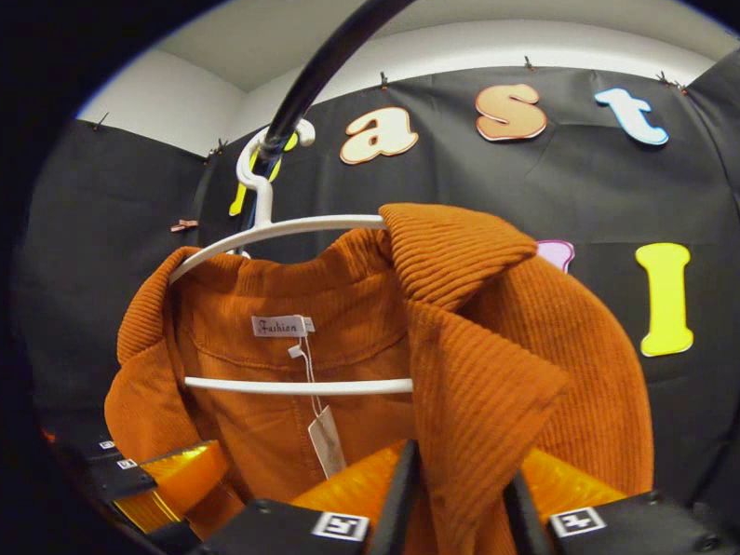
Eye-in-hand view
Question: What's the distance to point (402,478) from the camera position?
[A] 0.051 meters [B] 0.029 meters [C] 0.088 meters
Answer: C

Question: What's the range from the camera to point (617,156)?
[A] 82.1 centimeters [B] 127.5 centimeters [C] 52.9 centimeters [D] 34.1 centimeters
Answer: C

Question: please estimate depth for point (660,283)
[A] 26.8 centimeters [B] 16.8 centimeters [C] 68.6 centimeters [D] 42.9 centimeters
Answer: D

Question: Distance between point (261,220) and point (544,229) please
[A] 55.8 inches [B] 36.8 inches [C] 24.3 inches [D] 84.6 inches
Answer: C

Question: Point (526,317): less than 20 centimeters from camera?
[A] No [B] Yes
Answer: B

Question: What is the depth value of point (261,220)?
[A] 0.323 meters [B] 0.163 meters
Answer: B

